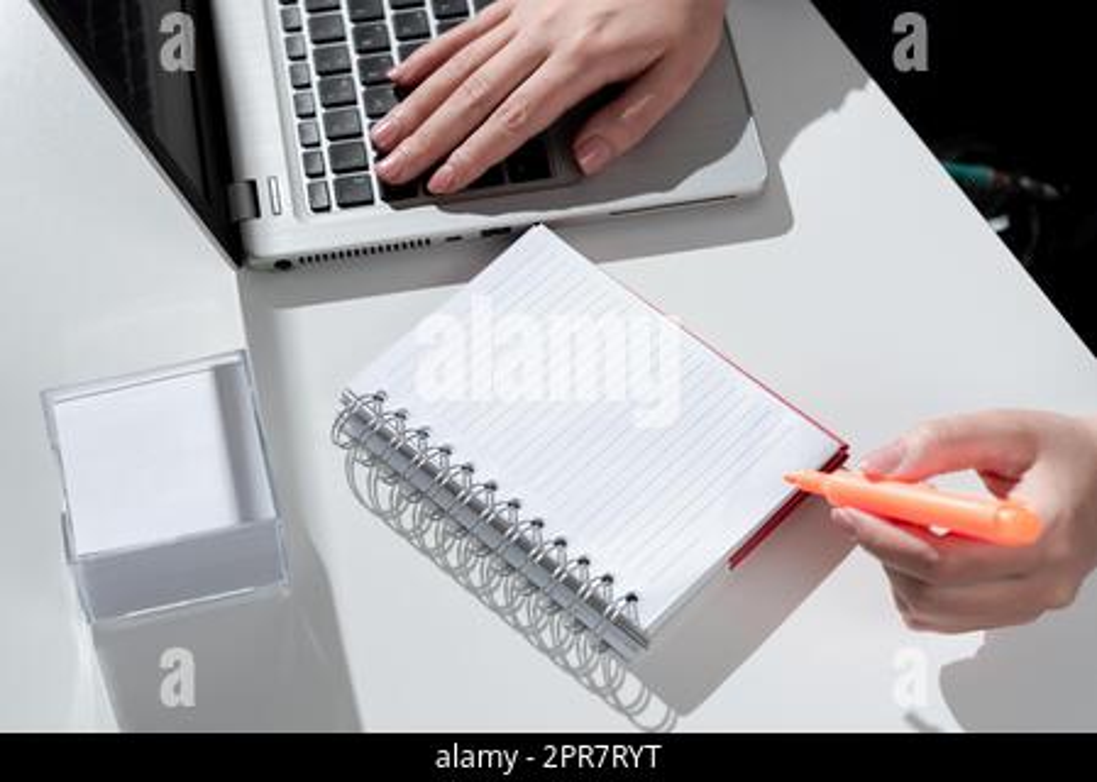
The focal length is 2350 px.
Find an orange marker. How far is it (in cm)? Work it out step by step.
Pixel: (927, 507)
Edges: (785, 477), (1042, 531)
Apparent span = √((1042 - 785)² + (531 - 477)²) = 263 px
Real span ≈ 11.2 cm
Distance = focal length × real span / apparent span = 2350 × 11.2 / 263 = 100.1 cm
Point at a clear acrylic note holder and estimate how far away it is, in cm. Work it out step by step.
Pixel: (167, 489)
Edges: (150, 372), (179, 607)
Apparent span = √((179 - 150)² + (607 - 372)²) = 237 px
Real span ≈ 10.5 cm
Distance = focal length × real span / apparent span = 2350 × 10.5 / 237 = 104.1 cm
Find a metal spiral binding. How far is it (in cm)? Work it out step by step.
Pixel: (467, 538)
Edges: (338, 416), (641, 648)
Apparent span = √((641 - 338)² + (648 - 416)²) = 382 px
Real span ≈ 17.7 cm
Distance = focal length × real span / apparent span = 2350 × 17.7 / 382 = 108.9 cm
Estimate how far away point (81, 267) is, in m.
1.15
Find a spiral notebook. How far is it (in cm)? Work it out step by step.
Pixel: (580, 438)
Edges: (379, 360), (775, 521)
Apparent span = √((775 - 379)² + (521 - 360)²) = 427 px
Real span ≈ 19.9 cm
Distance = focal length × real span / apparent span = 2350 × 19.9 / 427 = 109.5 cm
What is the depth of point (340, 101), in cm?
114.5
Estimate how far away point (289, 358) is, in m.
1.13
